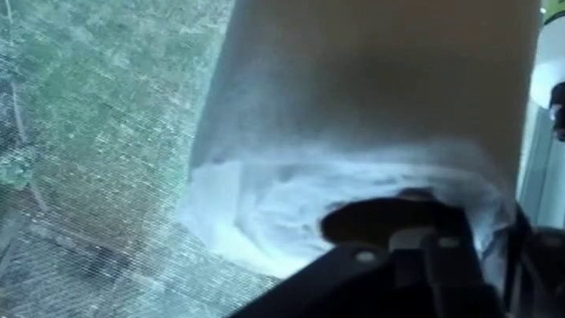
Q: How much is the distance from pixel (x=334, y=179) to the roll @ (x=393, y=25)?
A: ~41 mm.
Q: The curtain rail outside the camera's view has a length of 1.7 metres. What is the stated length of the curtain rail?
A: 1.7 metres
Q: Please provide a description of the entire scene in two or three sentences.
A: A large white roll with a dark opening at its end fills the centre of the view, with the black parts of a gripper below it. Behind it on the left is a fine mesh or screen with blurred greenery beyond. Part of a white object with a yellow-green area is visible at the right edge.
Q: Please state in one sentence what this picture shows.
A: The picture shows a close view of a white roll above black gripper parts, with a mesh screen and blurred greenery behind it.
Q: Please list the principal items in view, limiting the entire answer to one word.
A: Roll
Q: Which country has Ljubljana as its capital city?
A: Slovenia
